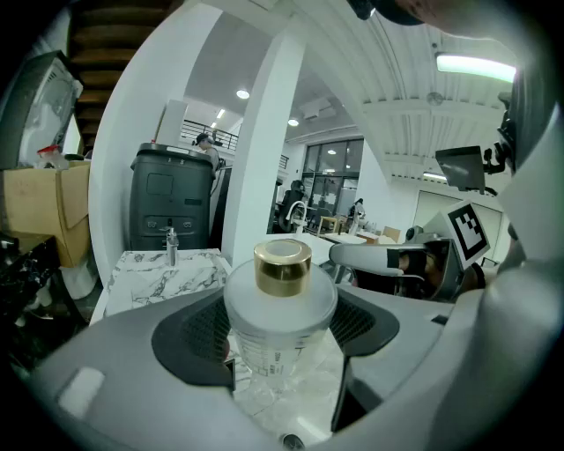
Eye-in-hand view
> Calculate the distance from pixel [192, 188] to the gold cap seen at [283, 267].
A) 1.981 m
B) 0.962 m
B
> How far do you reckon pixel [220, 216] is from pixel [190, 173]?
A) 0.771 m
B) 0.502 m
B
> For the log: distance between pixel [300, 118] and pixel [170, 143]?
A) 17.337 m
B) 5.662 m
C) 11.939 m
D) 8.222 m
B
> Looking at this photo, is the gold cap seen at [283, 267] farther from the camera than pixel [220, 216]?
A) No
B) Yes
A
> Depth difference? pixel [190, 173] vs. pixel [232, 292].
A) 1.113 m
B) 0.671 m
B
